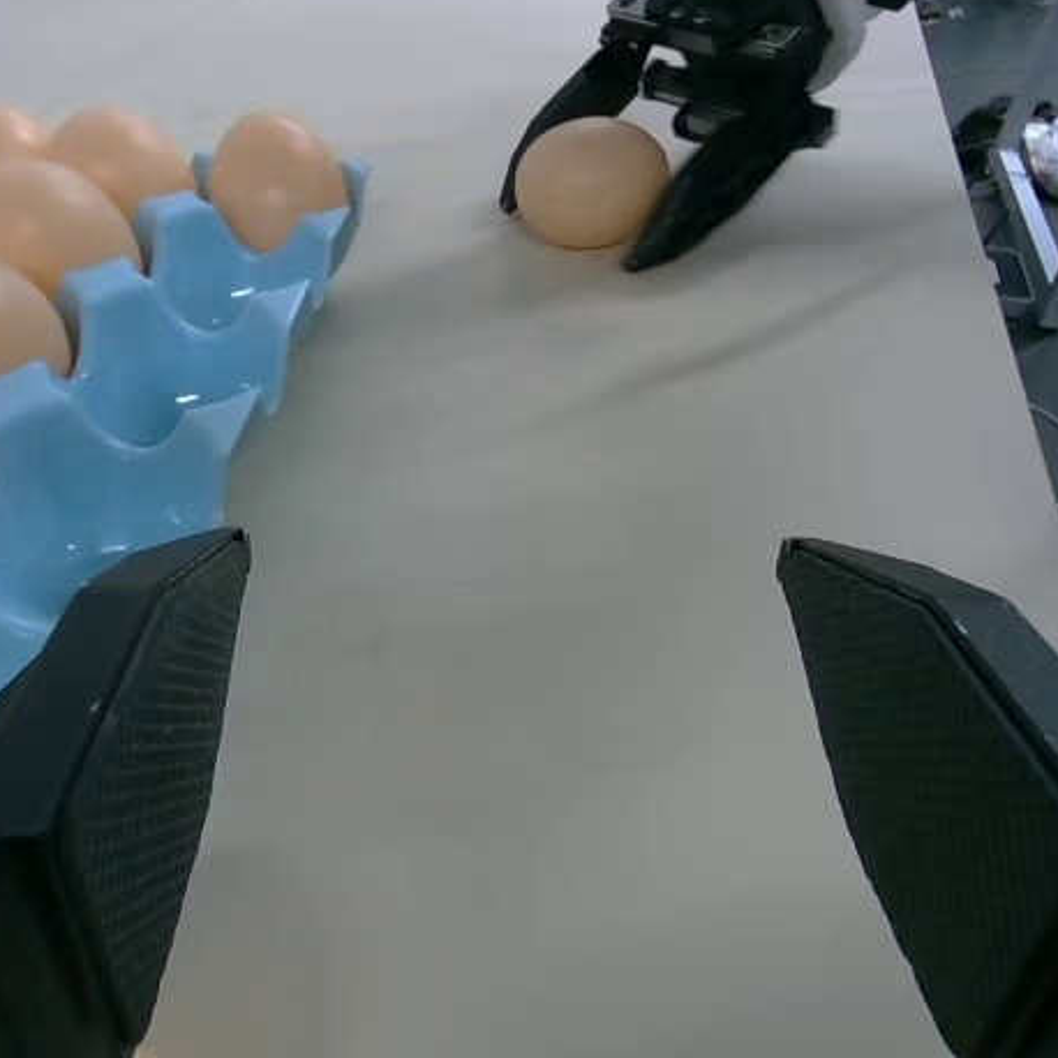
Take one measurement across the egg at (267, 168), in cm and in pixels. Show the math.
Actual span ≈ 3.5 cm
Endpoints: (236, 120), (299, 219)
Span in the image = sqrt((299 - 236)^2 + (219 - 120)^2) = 117 px
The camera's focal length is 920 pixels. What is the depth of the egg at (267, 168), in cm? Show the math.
Depth = focal length * actual span / span in the image = 920 * 3.5 / 117 = 27.5 cm
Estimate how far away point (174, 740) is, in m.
0.08
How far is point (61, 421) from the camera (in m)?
0.19
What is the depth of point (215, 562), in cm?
9.1
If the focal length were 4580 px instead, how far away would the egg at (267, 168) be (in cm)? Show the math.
Depth = focal length * actual span / span in the image = 4580 * 3.5 / 117 = 137.0 cm
